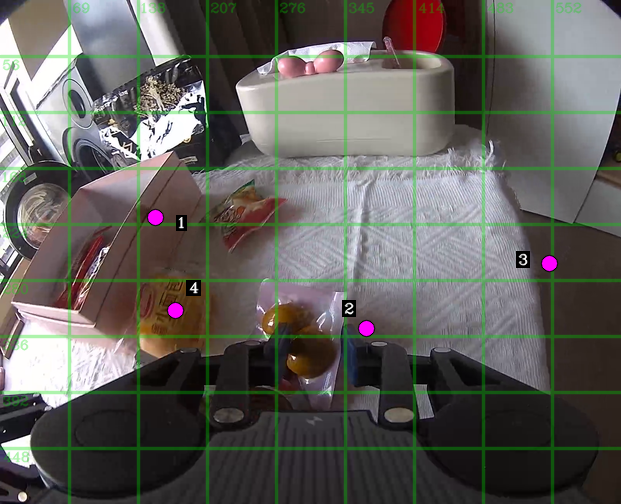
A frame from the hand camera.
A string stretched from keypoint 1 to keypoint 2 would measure 8.1 inches.
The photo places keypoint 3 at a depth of 28.2 inches.
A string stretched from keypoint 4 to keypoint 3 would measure 40.0 inches.
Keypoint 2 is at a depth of 7.1 inches.
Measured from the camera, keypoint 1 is 9.4 inches away.
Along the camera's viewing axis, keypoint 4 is 7.1 inches out.
